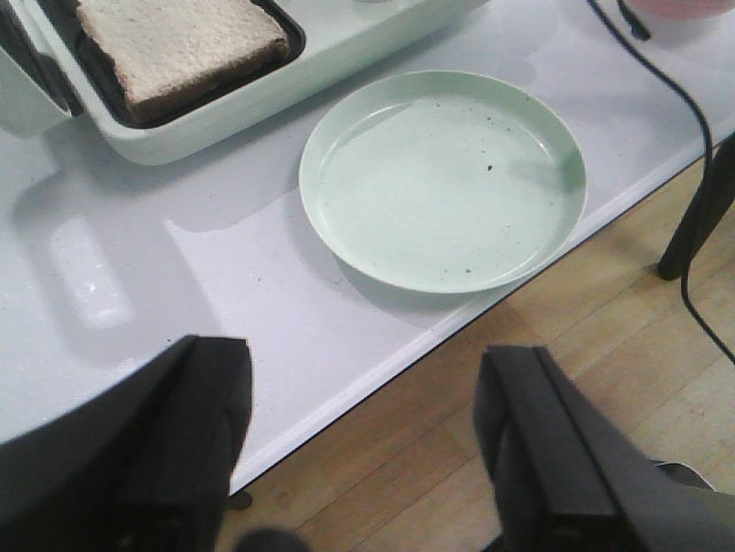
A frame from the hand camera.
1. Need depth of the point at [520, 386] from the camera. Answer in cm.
I'd say 10 centimetres.
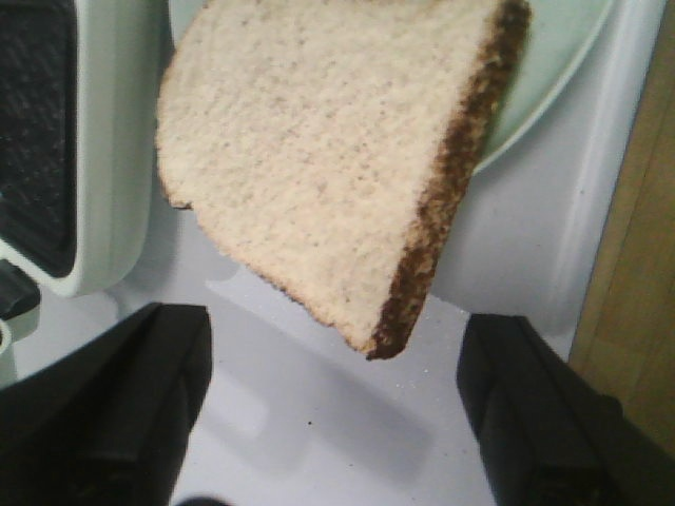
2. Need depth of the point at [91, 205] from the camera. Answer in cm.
I'd say 23 centimetres.
